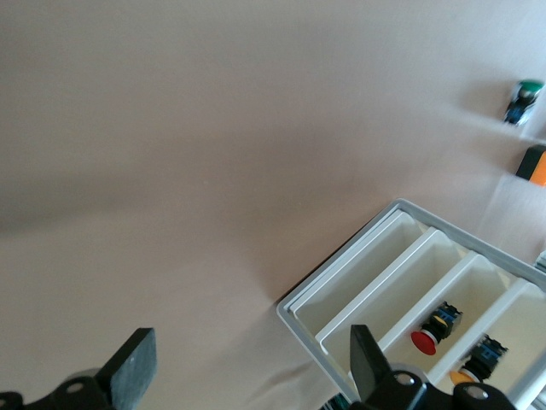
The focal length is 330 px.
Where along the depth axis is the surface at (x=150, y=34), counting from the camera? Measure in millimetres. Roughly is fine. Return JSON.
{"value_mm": 262}
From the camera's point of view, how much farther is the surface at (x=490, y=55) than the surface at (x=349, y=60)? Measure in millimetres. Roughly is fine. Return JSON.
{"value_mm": 138}
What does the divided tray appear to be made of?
Plastic
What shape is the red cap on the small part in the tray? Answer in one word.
Round
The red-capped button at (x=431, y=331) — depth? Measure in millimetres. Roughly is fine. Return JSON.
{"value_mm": 455}
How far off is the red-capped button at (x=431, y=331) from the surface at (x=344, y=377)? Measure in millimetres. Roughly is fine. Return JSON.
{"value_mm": 139}
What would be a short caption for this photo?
Sorting small parts on a table
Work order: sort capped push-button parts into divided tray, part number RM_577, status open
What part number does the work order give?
RM_577
